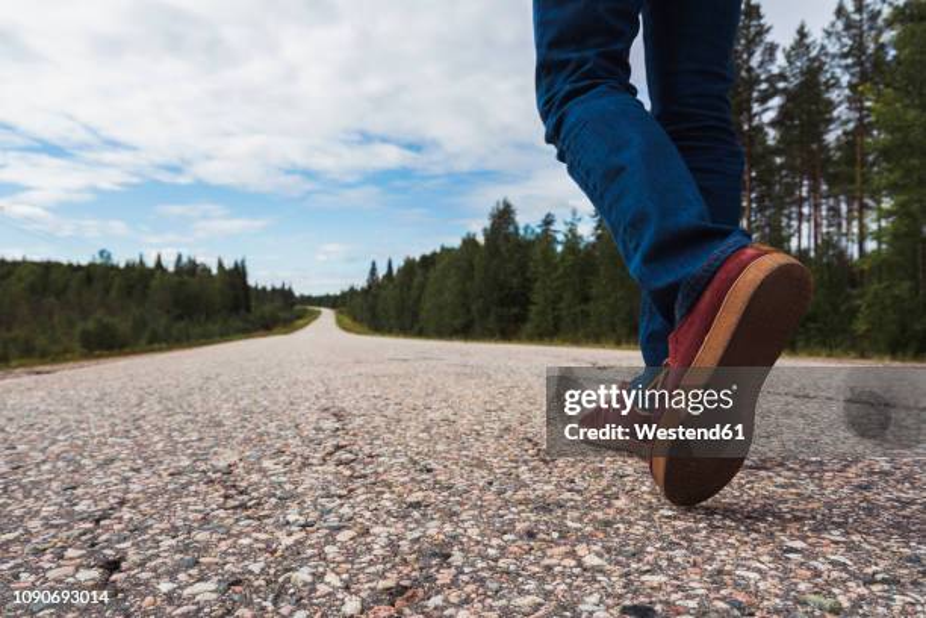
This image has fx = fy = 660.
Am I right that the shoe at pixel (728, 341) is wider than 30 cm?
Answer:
No
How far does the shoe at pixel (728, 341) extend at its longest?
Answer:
close to 27.1 cm
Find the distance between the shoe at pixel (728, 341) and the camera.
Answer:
Approximately 65.7 cm.
